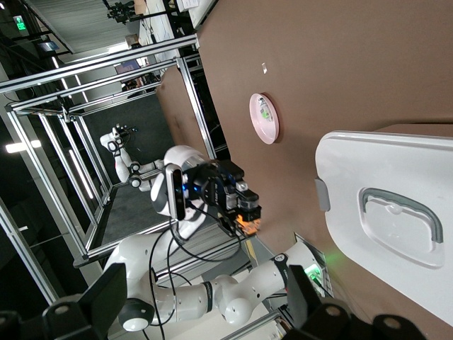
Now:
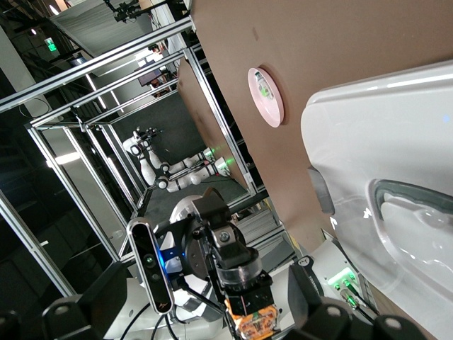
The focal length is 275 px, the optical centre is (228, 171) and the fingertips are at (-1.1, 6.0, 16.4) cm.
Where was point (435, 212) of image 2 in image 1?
[396, 206]
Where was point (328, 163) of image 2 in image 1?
[333, 176]
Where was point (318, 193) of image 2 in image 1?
[320, 196]
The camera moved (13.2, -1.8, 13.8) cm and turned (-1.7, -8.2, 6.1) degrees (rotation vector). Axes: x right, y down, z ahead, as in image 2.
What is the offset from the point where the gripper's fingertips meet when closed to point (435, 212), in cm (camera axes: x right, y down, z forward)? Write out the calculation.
Match in image 1: (396, 206)
Lens distortion: small
Without the rotation = (396, 206) rotated by (1.7, 8.2, -6.1) degrees = (458, 179)
Shift in y = 179 - 212 = -33 px
Pixels from centre = 179 - 171 = 8 px
Depth = (focal length × move down - pixels from centre × move ahead) / shift = (275 × (-1.8) - 8 × 13.8) / (-33) = (-495 - 110.4) / (-33) = -605.4 / (-33) = 18.3 cm
Right of the camera ≈ 14.0 cm
Down from the camera ≈ 2.8 cm
From the fingertips = (right, down, depth) - fingertips = (14.0, 2.8, 18.3) - (-1.1, 6.0, 16.4) = (15.1, -3.2, 1.9) cm
Between the fingers? no
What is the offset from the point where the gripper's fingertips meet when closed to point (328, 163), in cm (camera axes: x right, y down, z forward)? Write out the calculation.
Match in image 1: (333, 176)
Lens distortion: small
Without the rotation = (333, 176) rotated by (1.7, 8.2, -6.1) degrees = (381, 154)
Shift in x = 381 - 328 = 53 px
Pixels from centre = 381 - 228 = 153 px
Depth = (focal length × move right - pixels from centre × move ahead) / shift = (275 × 13.2 - 153 × 13.8) / 53 = (3630 - 2111.4) / 53 = 1518.6 / 53 = 28.7 cm
Right of the camera = (x - centre x) × depth / focal length = (328 - 228) × 28.7 / 275 = 10.4 cm
Down from the camera = (y - centre y) × depth / focal length = (163 - 171) × 28.7 / 275 = -0.8 cm
From the fingertips = (right, down, depth) - fingertips = (10.4, -0.8, 28.7) - (-1.1, 6.0, 16.4) = (11.5, -6.8, 12.3) cm
Between the fingers? no
